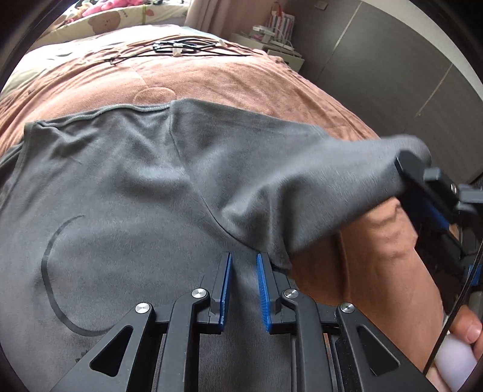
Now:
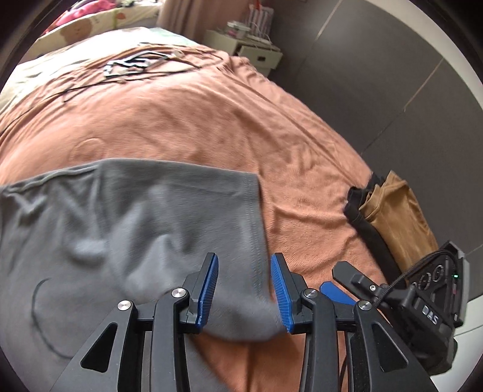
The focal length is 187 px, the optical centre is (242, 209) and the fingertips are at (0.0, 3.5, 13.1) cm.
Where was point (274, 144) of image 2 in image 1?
[329, 122]
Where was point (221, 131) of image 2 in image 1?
[287, 102]
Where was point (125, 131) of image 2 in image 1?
[197, 85]
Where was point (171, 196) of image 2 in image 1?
[256, 137]
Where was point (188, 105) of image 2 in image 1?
[255, 77]
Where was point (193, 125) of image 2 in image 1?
[262, 92]
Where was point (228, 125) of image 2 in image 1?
[292, 99]
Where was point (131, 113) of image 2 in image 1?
[200, 74]
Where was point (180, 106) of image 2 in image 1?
[247, 76]
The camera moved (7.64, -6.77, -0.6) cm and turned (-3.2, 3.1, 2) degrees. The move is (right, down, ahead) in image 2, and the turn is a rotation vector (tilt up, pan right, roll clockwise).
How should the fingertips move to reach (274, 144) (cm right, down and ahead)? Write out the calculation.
In image 1: (329, 122)
Lens distortion: too large to triangulate
Depth by eye ≈ 26.7 cm
Right of the camera ≈ 4.9 cm
Down from the camera ≈ -9.8 cm
From the fingertips = (right, down, depth) - fingertips = (4.9, -9.8, 26.7) - (0.0, 3.5, 13.1) = (4.9, -13.3, 13.6) cm
Between the fingers? no
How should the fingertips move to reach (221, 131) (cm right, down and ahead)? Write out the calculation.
In image 1: (287, 102)
Lens distortion: too large to triangulate
Depth by eye ≈ 23.7 cm
Right of the camera ≈ -2.9 cm
Down from the camera ≈ -10.7 cm
From the fingertips = (right, down, depth) - fingertips = (-2.9, -10.7, 23.7) - (0.0, 3.5, 13.1) = (-2.9, -14.2, 10.6) cm
Between the fingers? no
